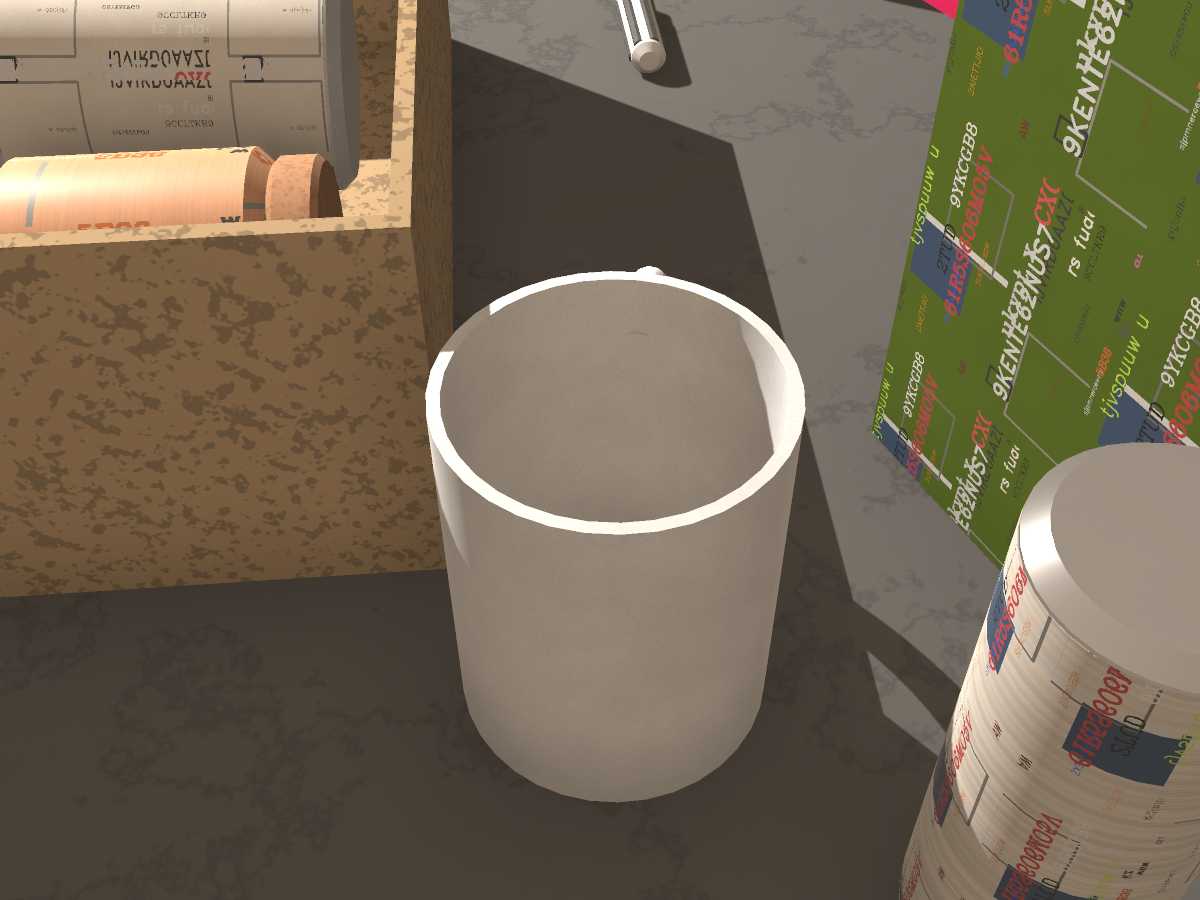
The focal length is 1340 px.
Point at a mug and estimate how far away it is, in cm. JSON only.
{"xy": [612, 607], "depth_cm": 27.4}
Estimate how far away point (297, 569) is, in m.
0.377
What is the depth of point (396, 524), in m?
0.367
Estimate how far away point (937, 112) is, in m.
0.336
